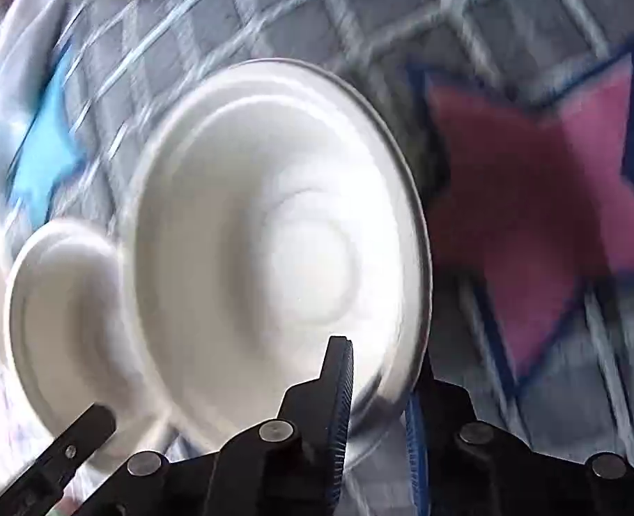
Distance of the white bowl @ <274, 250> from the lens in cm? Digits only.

17.4

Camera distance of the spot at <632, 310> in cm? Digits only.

12.9

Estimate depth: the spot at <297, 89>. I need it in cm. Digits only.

11.9

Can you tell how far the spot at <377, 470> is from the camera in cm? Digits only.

19.3

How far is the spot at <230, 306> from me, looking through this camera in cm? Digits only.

17.9

